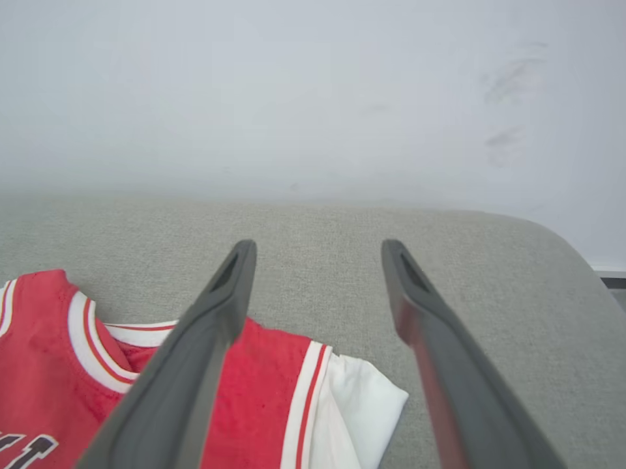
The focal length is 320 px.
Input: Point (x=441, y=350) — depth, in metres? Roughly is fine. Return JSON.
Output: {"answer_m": 0.07}
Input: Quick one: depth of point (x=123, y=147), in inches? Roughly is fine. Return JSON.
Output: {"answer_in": 23}
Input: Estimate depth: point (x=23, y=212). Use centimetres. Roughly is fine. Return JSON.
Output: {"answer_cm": 41}
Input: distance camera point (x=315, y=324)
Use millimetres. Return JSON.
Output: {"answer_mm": 276}
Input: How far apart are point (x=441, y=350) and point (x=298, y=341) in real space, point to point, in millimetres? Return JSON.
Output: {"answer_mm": 201}
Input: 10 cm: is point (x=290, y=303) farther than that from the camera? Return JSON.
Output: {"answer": true}
